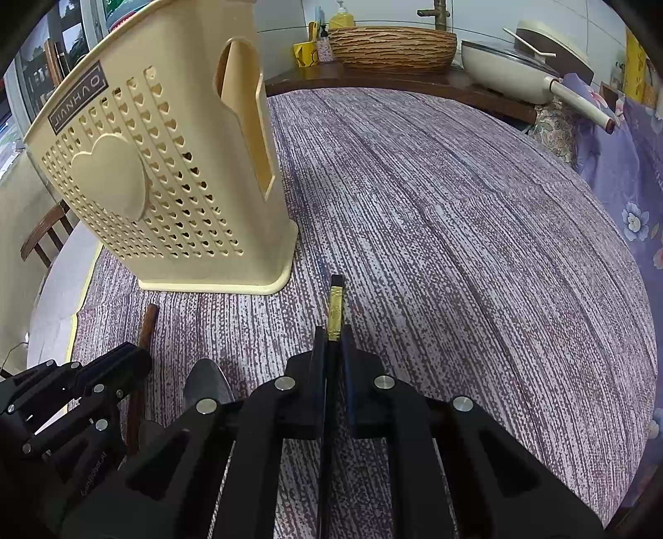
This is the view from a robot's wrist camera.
the surface at (261, 112) camera distance = 10.3 cm
the surface at (283, 253) or the surface at (459, 171) farther away = the surface at (459, 171)
distance camera to the surface at (470, 149) = 23.4 cm
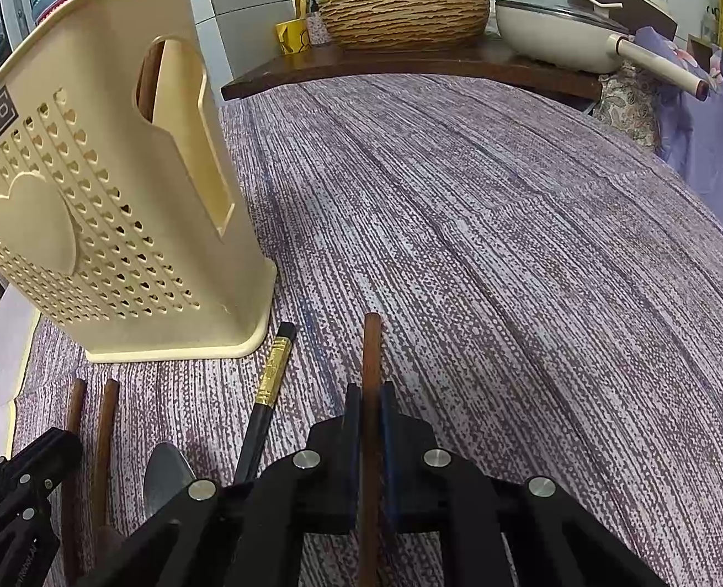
the surface at (483, 441) camera distance = 11.0 cm
the surface at (395, 238) or the surface at (150, 343) farther away = the surface at (395, 238)
distance camera to the surface at (381, 284) = 16.5 cm
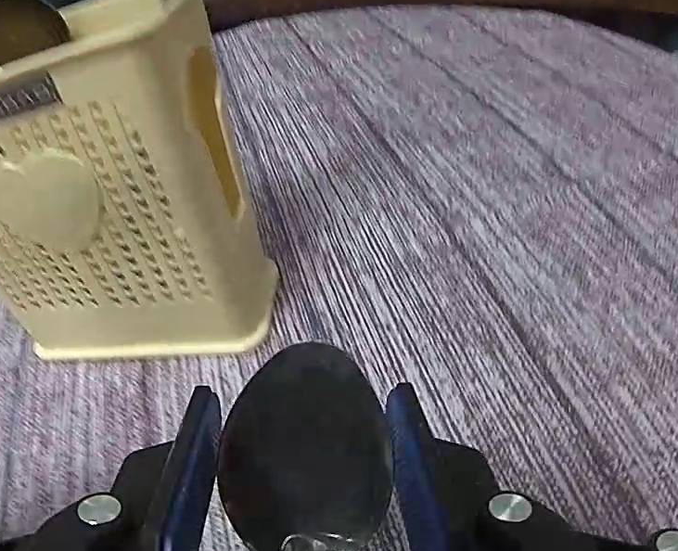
the surface at (112, 54) camera distance = 15.5 cm
the surface at (469, 301) or the surface at (676, 422) farther away = the surface at (469, 301)
distance camera to the surface at (584, 330) = 23.1 cm
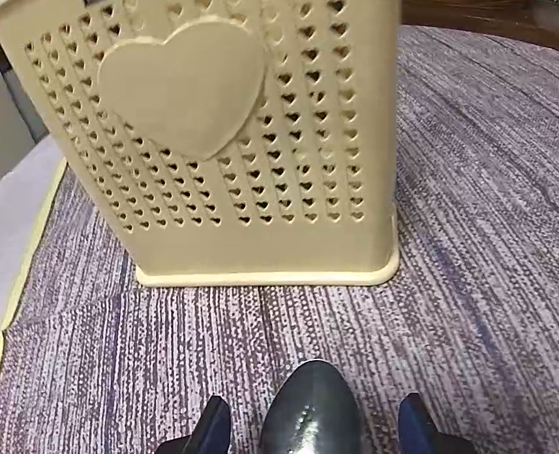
the surface at (362, 166) camera distance = 13.3 cm
the surface at (432, 425) or the surface at (460, 203) farther away = the surface at (460, 203)
distance camera to the surface at (339, 94) = 11.6 cm
